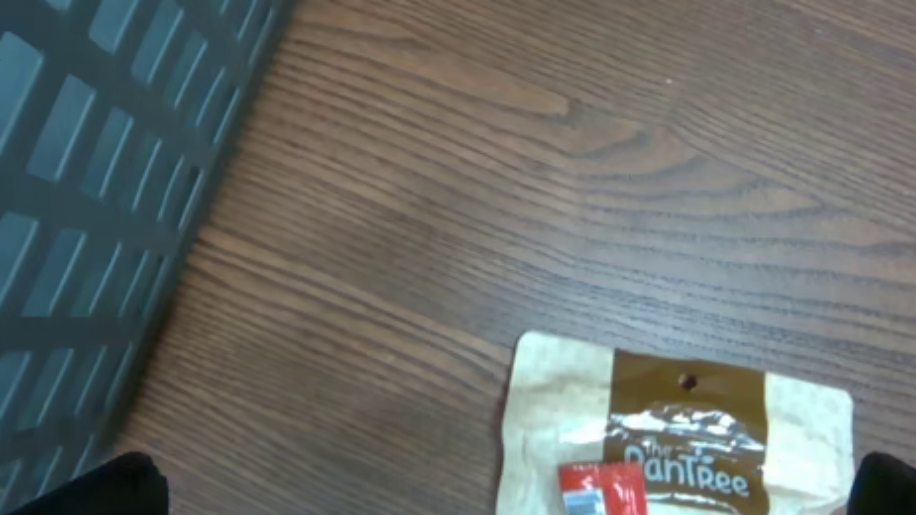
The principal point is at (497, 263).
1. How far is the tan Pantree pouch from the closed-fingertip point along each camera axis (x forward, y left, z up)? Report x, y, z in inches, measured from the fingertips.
7.5, -4.2, -1.6
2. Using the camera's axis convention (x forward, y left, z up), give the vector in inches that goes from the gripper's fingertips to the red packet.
7.2, -1.9, -2.5
